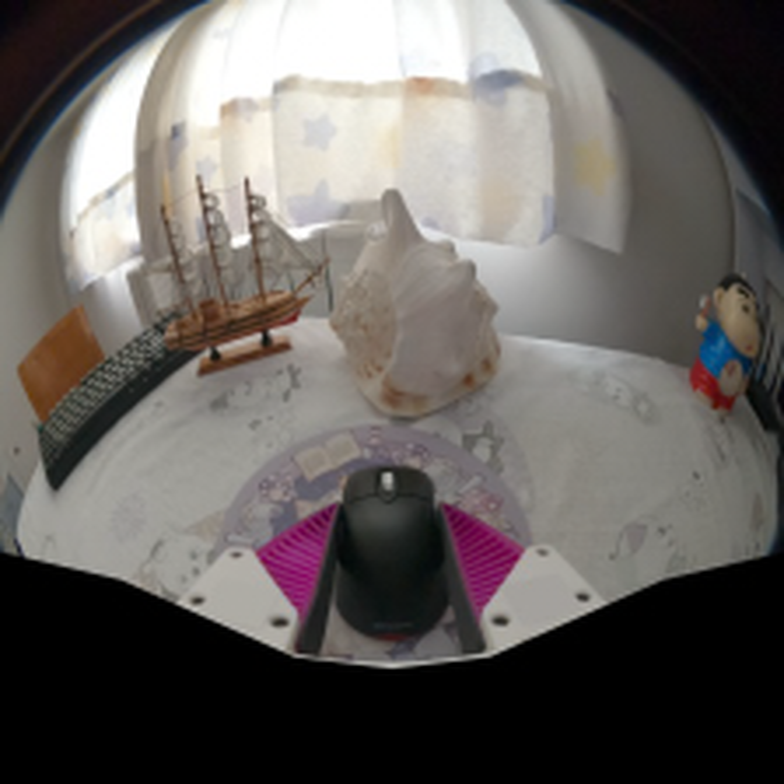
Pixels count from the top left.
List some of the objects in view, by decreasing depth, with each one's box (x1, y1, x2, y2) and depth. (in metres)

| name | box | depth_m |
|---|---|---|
| wooden model sailing ship | [161, 178, 329, 374] | 0.324 |
| white conch shell | [329, 189, 500, 416] | 0.249 |
| round purple mouse pad | [210, 424, 532, 556] | 0.229 |

